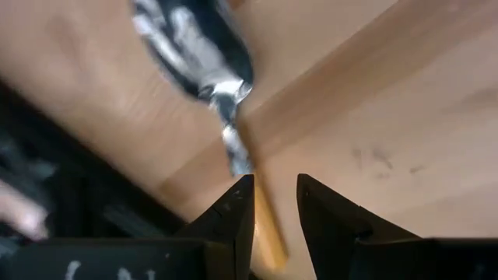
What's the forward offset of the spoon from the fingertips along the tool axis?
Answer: About 1.1 centimeters
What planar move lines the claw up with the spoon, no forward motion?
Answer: Left 3.6 centimeters / up 6.4 centimeters
